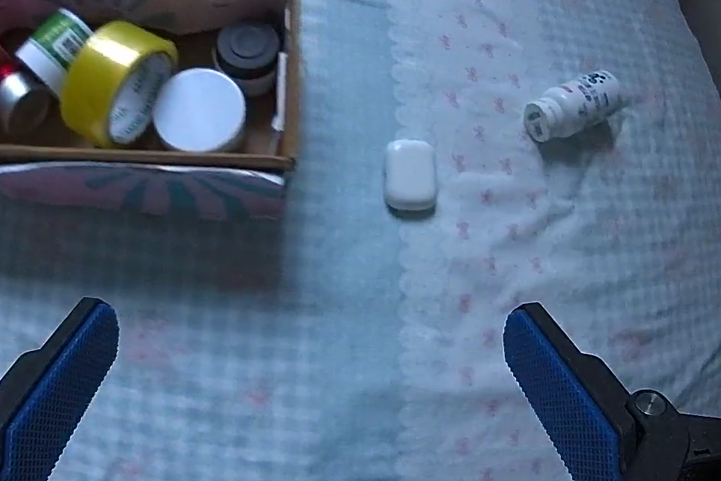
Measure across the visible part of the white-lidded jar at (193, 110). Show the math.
Actual size ≈ 6.9 cm
Endpoints: (152, 110), (246, 110)
Size in the image = 246 − 152 = 94 px
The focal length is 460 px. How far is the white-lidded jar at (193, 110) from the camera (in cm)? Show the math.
Distance = focal length × actual size ÷ size in the image = 460 × 6.9 ÷ 94 = 33.8 cm
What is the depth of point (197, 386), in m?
0.30
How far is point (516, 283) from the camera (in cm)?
34.6
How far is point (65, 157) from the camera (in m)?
0.25
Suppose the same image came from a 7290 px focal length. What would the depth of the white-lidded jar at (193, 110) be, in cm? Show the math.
Distance = focal length × actual size ÷ size in the image = 7290 × 6.9 ÷ 94 = 535.1 cm
